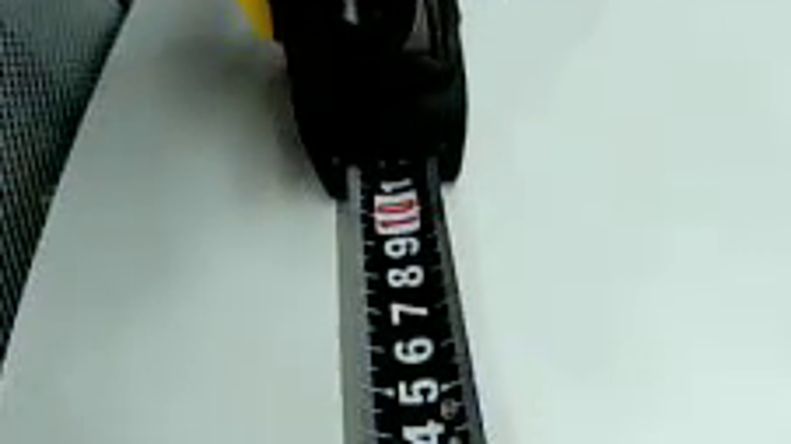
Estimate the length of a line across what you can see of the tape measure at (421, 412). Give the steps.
Real size ≈ 2.5 cm
Endpoints: (351, 424), (476, 403)
Size in the image = sqrt((476 - 351)^2 + (424 - 403)^2) = 127 px
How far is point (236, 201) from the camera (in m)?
0.203
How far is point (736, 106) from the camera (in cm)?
21.5
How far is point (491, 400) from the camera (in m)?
0.156
